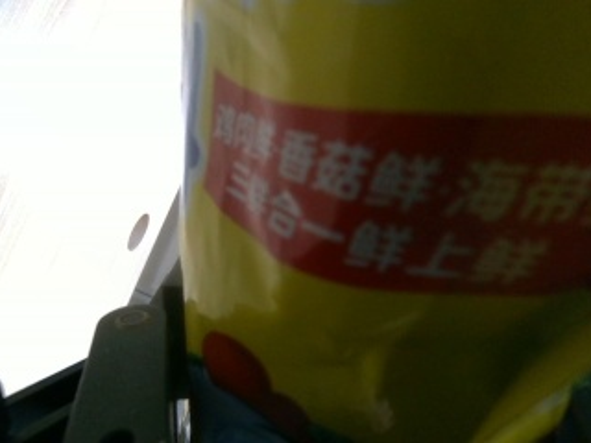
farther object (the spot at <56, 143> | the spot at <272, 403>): The spot at <56, 143>.
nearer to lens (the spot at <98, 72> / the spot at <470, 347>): The spot at <470, 347>.
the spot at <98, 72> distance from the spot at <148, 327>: 0.245 m.
